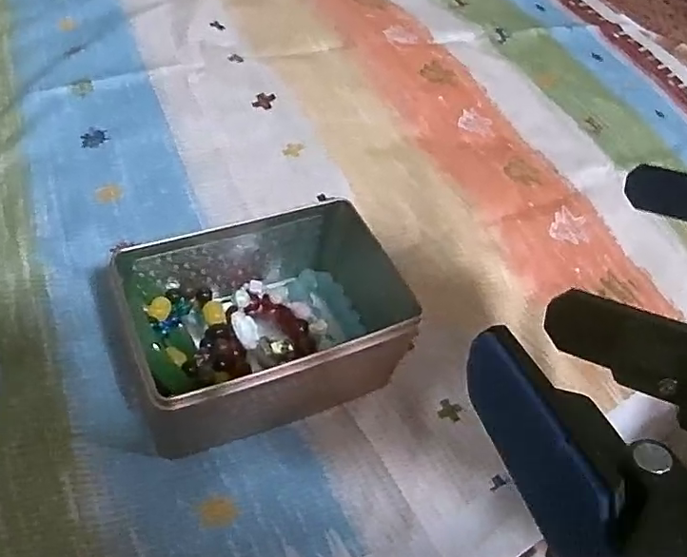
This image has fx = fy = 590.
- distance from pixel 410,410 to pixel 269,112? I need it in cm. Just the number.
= 25.8
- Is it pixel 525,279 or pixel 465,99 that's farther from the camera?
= pixel 465,99
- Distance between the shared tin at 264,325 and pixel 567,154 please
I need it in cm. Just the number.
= 33.5
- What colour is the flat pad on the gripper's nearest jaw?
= Dark blue.
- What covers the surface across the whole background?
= It is a striped, multicoloured cloth with small printed shapes.
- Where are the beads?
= The beads are inside an open metal tin.
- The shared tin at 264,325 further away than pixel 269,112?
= nope
